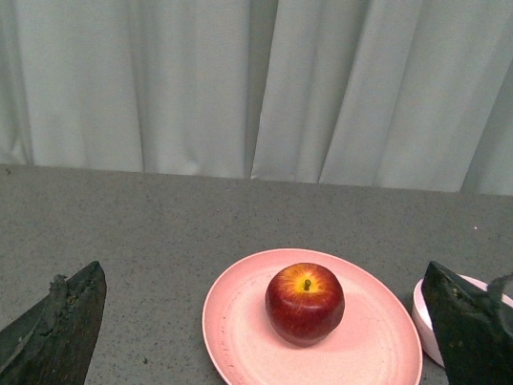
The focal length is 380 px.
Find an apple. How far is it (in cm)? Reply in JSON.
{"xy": [305, 294], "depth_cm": 37.5}
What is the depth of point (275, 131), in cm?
64.4
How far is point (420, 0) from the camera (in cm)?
52.9
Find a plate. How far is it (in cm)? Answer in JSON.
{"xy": [355, 379], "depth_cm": 37.4}
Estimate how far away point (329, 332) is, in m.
0.382
